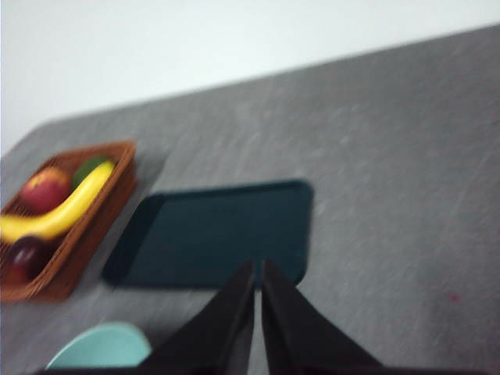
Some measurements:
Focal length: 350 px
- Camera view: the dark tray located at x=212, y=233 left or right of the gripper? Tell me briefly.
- left
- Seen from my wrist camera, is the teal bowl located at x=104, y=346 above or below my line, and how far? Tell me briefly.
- Move 19.9 cm down.
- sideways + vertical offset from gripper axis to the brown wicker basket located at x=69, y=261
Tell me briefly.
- Go 23.5 cm left and 17.7 cm down.
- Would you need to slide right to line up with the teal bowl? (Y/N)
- N
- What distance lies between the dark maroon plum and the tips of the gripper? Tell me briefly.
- I estimate 42.9 cm.
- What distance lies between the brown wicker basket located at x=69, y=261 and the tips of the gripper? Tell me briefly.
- 40.4 cm from the fingertips.
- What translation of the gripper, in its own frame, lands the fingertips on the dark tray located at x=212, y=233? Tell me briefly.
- It's 5.7 cm left, 14.8 cm down and 29.5 cm forward.
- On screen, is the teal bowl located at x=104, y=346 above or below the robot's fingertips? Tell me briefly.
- In the photo, the teal bowl located at x=104, y=346 is below the robot's fingertips.
